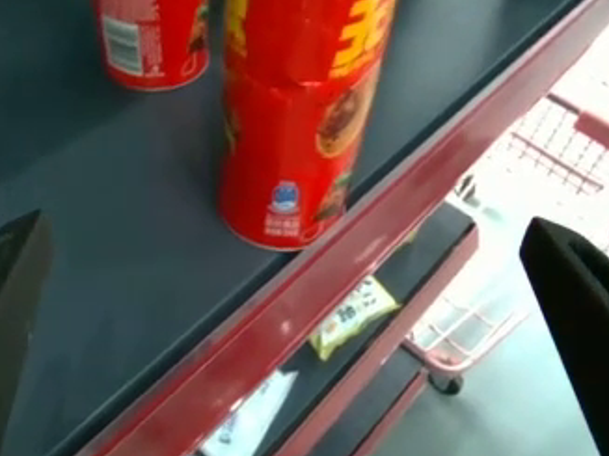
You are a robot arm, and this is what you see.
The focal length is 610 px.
Estimate the camera's range to the surface at (490, 25).
A: 84.7 centimetres
B: 158.9 centimetres
C: 45.1 centimetres
D: 24.1 centimetres
C: 45.1 centimetres
Is the camera more than 6 centimetres away from the surface at (581, 332)?
A: Yes
B: No
A: Yes
How far is the surface at (473, 311) from where the picture was taken?
A: 84.1 centimetres
B: 129.4 centimetres
C: 54.7 centimetres
D: 35.5 centimetres
B: 129.4 centimetres
Figure out whether the surface at (231, 157) or the surface at (323, 362) is nearer the camera.
A: the surface at (231, 157)
B: the surface at (323, 362)
A: the surface at (231, 157)
What is the Euclidean distance between the surface at (490, 25) and the surface at (323, 362)?
A: 42.2 centimetres
B: 20.1 centimetres
A: 42.2 centimetres
